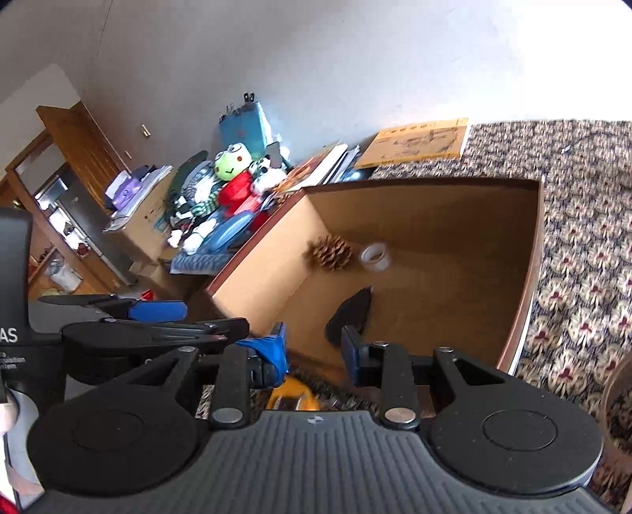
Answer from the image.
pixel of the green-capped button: No green-capped button in view.
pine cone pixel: (330,252)
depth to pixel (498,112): 516 mm.
